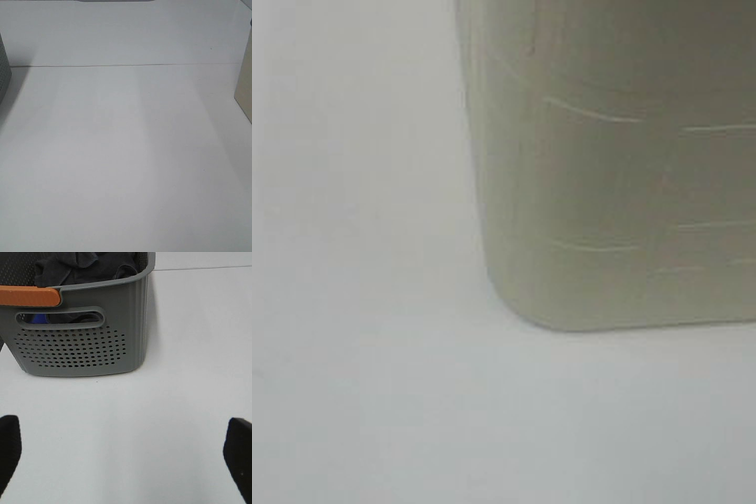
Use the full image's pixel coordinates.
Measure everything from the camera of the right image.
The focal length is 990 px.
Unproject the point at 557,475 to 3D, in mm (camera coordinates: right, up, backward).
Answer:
(19, -78, -351)

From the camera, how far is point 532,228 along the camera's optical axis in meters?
0.323

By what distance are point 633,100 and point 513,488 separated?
0.154 meters

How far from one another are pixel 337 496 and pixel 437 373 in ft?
0.193

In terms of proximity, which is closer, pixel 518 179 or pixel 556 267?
pixel 518 179

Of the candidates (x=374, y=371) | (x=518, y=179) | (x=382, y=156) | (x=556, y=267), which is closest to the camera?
(x=518, y=179)

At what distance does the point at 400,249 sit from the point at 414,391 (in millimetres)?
63

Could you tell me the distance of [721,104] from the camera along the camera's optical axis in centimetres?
26.1

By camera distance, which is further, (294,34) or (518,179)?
(294,34)

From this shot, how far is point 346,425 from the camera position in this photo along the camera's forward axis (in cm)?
35.4

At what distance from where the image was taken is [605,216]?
30.5cm

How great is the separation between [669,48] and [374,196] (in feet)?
0.646

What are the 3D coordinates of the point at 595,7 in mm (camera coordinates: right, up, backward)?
(21, 56, -230)

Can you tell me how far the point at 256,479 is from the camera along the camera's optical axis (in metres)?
0.341

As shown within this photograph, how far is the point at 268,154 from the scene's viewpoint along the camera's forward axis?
0.418 metres

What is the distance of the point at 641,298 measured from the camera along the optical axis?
0.358 meters

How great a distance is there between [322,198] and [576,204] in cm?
14.5

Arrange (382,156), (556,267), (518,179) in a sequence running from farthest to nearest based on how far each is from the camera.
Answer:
(382,156) > (556,267) > (518,179)

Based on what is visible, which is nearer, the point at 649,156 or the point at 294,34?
the point at 649,156

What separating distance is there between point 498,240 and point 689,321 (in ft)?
0.270

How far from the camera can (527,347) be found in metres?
0.378

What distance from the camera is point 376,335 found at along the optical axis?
375mm

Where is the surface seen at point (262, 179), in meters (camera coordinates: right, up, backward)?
(-0.100, 0.030, -0.411)
